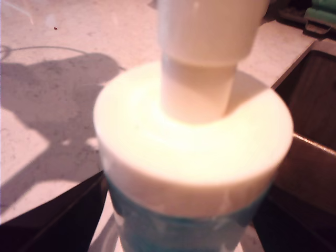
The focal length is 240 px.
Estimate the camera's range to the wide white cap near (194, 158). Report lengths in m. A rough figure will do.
about 0.06 m
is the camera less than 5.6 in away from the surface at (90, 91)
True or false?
false
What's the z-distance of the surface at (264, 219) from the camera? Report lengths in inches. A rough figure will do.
about 4 in
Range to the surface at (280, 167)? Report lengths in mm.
about 476 mm
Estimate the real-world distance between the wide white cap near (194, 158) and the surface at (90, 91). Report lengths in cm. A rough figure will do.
about 24 cm
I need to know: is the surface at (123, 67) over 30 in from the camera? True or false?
false
